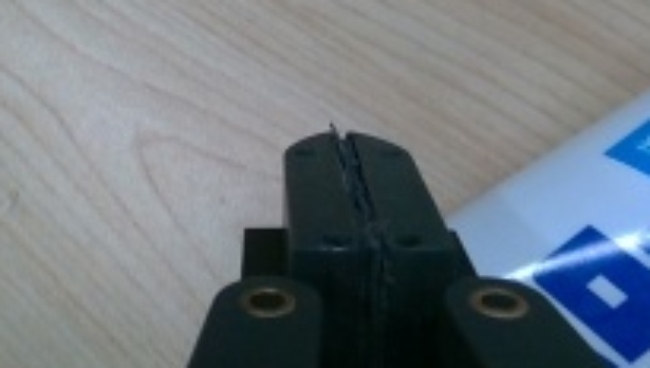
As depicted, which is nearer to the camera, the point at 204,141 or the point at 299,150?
the point at 299,150

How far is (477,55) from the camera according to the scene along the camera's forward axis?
0.146 m

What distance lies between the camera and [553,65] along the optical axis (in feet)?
0.481

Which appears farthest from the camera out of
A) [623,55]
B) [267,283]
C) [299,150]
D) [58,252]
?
[623,55]

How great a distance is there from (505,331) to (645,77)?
0.100 metres

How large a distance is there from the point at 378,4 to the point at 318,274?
88 millimetres

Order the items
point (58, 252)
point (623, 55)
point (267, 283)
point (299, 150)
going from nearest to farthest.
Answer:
point (267, 283) → point (299, 150) → point (58, 252) → point (623, 55)

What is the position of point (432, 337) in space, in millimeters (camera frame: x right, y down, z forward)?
(12, 17, 79)

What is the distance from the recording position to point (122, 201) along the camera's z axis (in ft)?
0.429

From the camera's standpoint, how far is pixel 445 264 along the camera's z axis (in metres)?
0.078

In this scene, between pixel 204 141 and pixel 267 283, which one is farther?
pixel 204 141

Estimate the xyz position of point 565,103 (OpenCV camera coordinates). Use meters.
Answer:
(0.049, -0.017, 0.143)

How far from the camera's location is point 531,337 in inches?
2.63

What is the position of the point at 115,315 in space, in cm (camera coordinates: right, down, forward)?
(-3.8, 2.4, 12.3)

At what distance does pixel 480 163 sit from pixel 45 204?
0.278ft

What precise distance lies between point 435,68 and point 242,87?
4.1 centimetres

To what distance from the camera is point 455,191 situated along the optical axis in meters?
0.135

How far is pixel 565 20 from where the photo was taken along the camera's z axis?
0.494ft

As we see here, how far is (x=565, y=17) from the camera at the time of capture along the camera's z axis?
0.151m

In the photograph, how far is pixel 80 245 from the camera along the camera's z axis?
12.7 centimetres

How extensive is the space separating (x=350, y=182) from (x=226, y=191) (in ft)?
0.149
